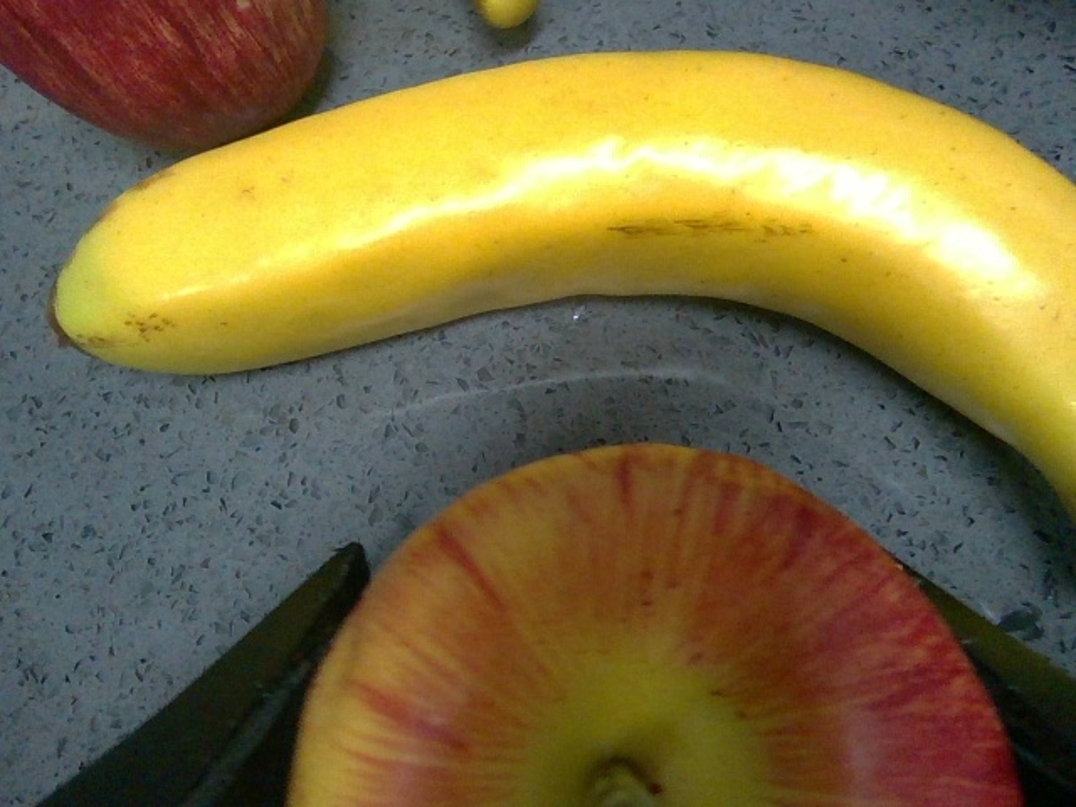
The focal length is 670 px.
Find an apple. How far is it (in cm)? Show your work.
Location: (629, 626)
Edge pixels: (342, 625), (945, 625)
Size in pixels = 945 - 342 = 603 px
True size ≈ 5.9 cm
Distance from the camera = focal length · true size / size in pixels = 670 · 5.9 / 603 = 6.6 cm
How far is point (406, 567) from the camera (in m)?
0.066
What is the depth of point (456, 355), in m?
0.138
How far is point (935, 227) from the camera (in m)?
0.098
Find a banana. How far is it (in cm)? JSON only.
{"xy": [828, 197], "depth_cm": 10.0}
